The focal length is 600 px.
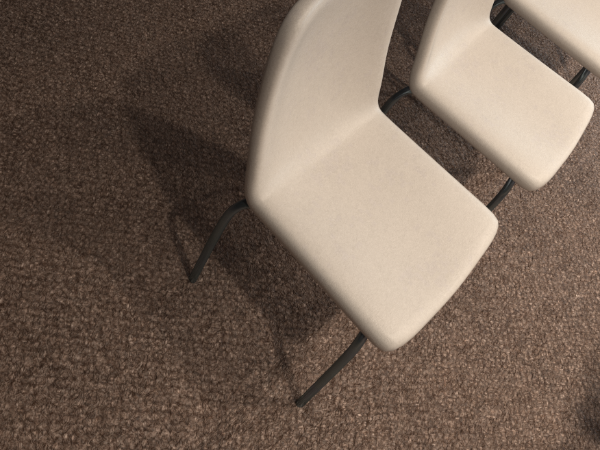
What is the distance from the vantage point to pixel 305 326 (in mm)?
1670

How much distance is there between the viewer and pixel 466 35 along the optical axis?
66.4 inches

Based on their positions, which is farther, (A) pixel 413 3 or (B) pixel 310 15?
(A) pixel 413 3

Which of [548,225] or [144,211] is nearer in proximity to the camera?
[144,211]

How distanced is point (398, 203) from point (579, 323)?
921 millimetres

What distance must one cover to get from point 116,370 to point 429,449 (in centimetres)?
80

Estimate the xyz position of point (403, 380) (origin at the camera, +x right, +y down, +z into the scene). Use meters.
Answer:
(0.27, 0.40, 1.68)

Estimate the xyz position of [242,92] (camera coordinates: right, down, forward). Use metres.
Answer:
(-0.19, -0.44, 1.96)

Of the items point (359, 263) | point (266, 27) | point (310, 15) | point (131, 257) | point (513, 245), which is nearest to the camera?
point (310, 15)

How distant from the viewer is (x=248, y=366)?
1584 mm

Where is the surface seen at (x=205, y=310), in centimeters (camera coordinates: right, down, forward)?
(-24, 21, 161)

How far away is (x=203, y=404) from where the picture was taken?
1518 mm

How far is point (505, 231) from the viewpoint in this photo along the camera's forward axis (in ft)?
6.58

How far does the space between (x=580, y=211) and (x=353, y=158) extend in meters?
1.16

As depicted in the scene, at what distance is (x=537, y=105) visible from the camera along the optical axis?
1654mm

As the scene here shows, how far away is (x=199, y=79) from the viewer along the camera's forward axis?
1.94 metres

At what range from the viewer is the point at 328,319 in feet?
5.57

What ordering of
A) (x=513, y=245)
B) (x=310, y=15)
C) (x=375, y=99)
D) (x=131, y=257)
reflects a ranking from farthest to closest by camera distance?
(x=513, y=245) > (x=131, y=257) > (x=375, y=99) > (x=310, y=15)

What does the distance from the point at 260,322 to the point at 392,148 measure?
58 centimetres

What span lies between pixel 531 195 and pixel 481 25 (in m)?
0.69

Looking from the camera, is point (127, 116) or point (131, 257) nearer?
point (131, 257)

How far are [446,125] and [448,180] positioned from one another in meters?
0.81

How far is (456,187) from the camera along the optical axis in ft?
4.62
